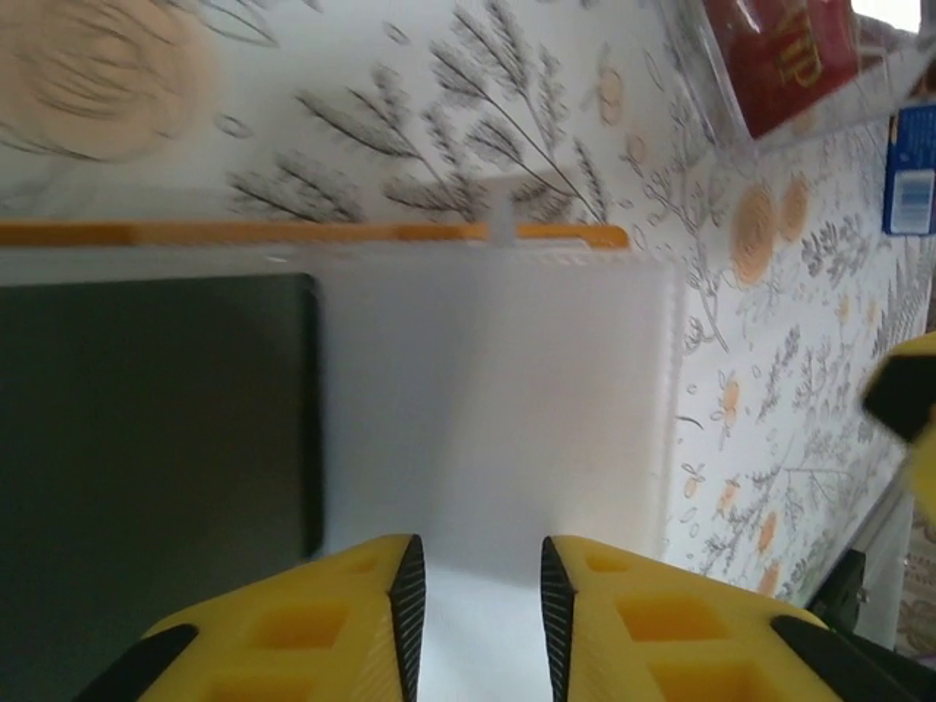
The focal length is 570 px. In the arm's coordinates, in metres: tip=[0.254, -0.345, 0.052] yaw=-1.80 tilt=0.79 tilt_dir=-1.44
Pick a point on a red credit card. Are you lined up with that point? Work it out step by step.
Red credit card: at (775, 59)
Spot straight below the gripper: (445, 538)
Offset right in the image: about 0.137 m
Offset up in the image: about 0.104 m
Image right, in the arm's axes = (cos(yaw), sin(yaw)) = (cos(-1.80), sin(-1.80)) = (-0.227, -0.974)
Image up, in the arm's axes = (-sin(yaw), cos(yaw)) = (0.974, -0.227)
Move = offset right * image right + offset up * image up = 0.137 * (-0.227, -0.974) + 0.104 * (0.974, -0.227) = (0.070, -0.157) m
New position = tip + move = (0.254, -0.345) + (0.070, -0.157) = (0.324, -0.502) m
Distance to move = sqrt(0.070^2 + (-0.157)^2) = 0.172 m
Lined up (within 0.02 m)? 0.172 >= 0.02, so no
